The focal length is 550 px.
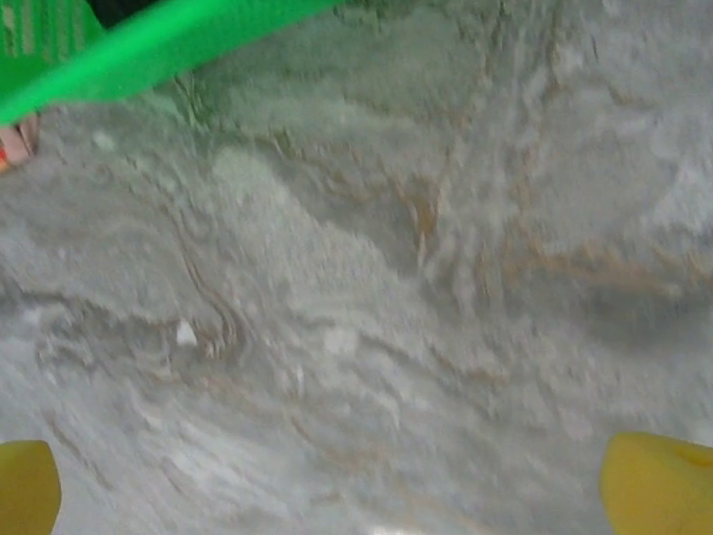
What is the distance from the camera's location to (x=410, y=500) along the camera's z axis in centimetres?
28.6

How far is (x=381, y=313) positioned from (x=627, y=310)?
0.381 ft

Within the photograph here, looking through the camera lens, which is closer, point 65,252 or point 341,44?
point 341,44

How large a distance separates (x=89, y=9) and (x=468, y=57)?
1.068ft

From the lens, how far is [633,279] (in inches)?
8.95

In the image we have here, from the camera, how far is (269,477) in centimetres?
34.1

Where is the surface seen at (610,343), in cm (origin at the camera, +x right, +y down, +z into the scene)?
(10.4, 3.1, 23.3)

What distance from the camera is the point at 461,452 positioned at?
270 millimetres

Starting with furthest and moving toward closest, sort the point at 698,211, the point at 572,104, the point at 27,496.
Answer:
the point at 572,104 → the point at 698,211 → the point at 27,496

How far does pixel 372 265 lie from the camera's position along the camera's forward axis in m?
0.29

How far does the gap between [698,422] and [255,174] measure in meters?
0.26

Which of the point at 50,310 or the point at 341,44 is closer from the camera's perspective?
the point at 341,44

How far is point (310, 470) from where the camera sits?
323mm

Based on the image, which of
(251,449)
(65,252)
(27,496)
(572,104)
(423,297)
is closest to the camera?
(27,496)

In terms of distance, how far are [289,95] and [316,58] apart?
0.03 m

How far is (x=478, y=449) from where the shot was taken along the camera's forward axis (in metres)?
0.27

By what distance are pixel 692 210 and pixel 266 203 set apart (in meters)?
0.22

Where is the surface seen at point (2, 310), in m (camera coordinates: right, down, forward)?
(-0.364, 0.045, 0.545)

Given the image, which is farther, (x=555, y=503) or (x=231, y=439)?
(x=231, y=439)

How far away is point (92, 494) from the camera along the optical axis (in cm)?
45.5

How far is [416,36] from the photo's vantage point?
277 millimetres

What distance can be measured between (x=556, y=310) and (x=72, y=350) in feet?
1.33

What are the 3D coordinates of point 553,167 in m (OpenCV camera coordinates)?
(0.085, -0.043, 0.243)
